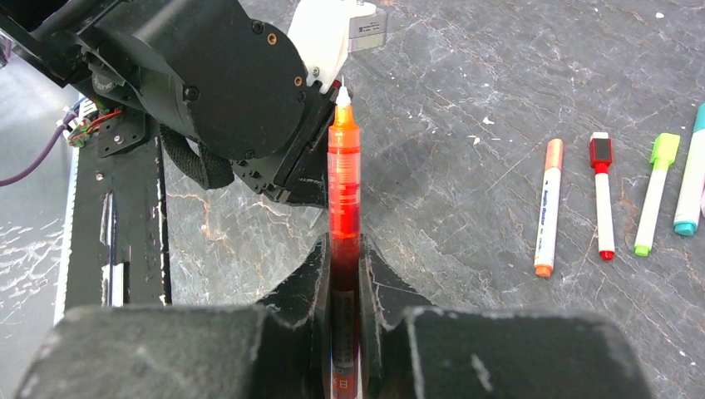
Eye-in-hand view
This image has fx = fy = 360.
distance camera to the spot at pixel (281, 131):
0.165 m
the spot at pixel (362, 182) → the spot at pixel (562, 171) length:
0.177 m
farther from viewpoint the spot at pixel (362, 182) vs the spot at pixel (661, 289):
the spot at pixel (362, 182)
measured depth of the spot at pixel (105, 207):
0.416 m
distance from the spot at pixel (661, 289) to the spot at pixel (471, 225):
0.136 m
